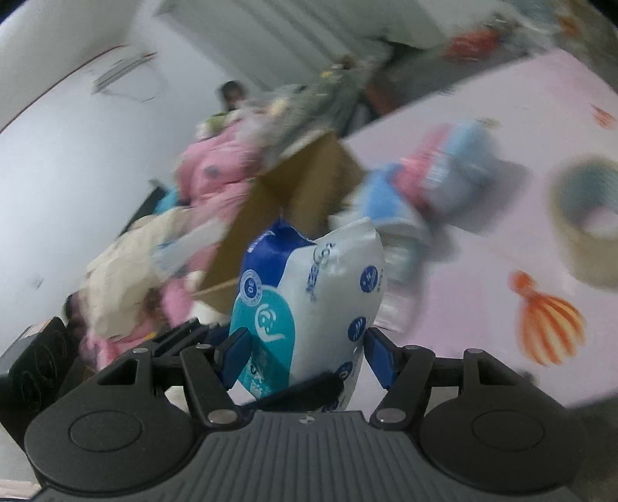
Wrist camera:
the point at x=174, y=55 depth: 8 ft
the point at x=143, y=111 range from camera: 8 ft
the point at x=257, y=66 z-depth: 9 ft
